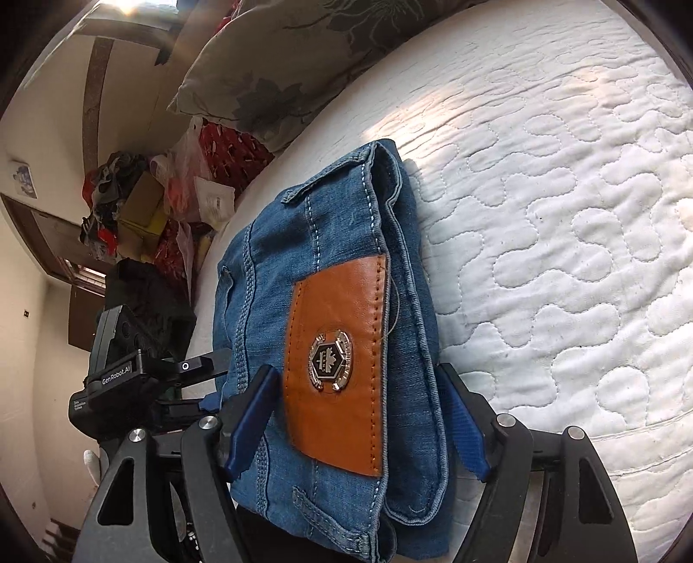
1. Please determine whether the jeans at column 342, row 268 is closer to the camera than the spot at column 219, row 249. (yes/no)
Yes
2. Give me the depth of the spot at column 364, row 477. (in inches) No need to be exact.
3 in
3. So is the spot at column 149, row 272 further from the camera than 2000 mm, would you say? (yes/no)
No
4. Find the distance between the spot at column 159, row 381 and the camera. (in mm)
137 mm
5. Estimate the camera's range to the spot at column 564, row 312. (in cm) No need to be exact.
8 cm
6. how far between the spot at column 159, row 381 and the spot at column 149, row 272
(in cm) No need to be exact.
83 cm
